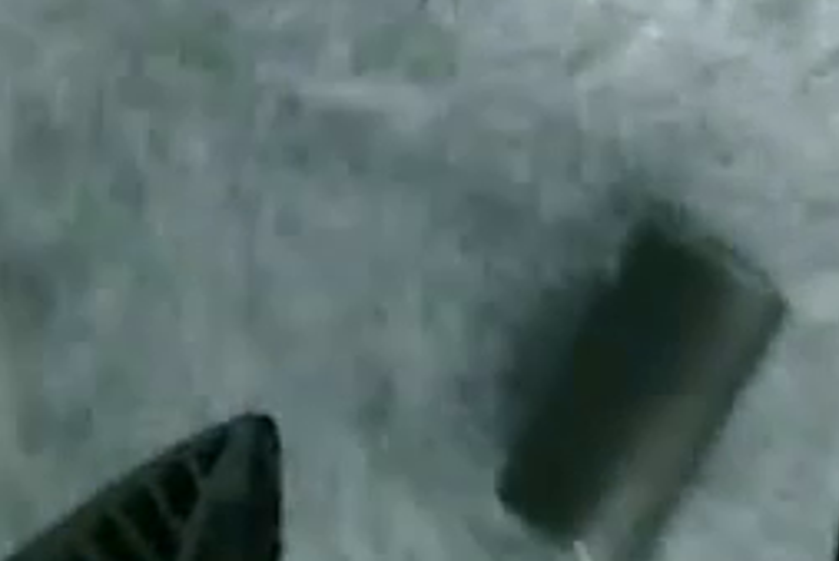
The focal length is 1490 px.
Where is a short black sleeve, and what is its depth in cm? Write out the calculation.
Location: (635, 383)
Endpoints: (561, 540), (723, 246)
Span in the image = √((723 − 561)² + (540 − 246)²) = 336 px
Actual span ≈ 3.4 cm
Distance from the camera = focal length × actual span ÷ span in the image = 1490 × 3.4 ÷ 336 = 15.1 cm
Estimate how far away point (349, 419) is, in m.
0.172
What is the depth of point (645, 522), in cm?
14.9
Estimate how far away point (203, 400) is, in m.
0.177
